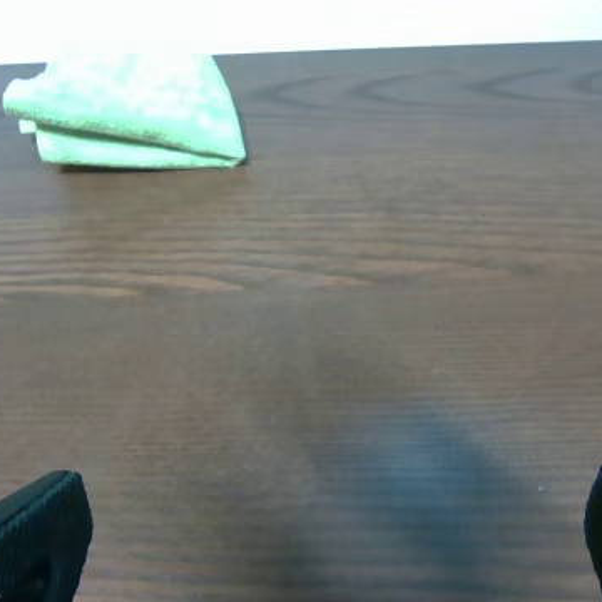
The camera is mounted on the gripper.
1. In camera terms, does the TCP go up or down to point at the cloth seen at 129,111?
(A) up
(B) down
A
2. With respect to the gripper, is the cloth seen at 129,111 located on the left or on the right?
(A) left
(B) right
A
